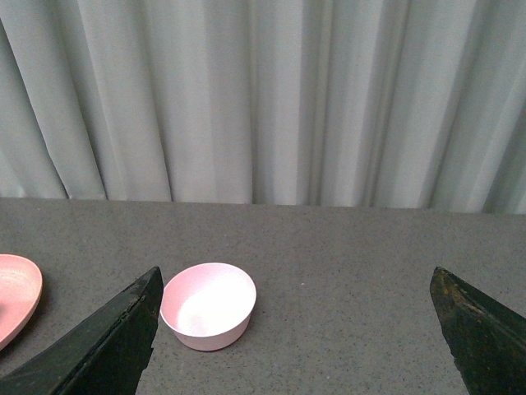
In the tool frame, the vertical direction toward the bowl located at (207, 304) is down.
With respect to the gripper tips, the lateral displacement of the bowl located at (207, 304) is 3 inches left.
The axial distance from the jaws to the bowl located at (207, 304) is 10 inches.
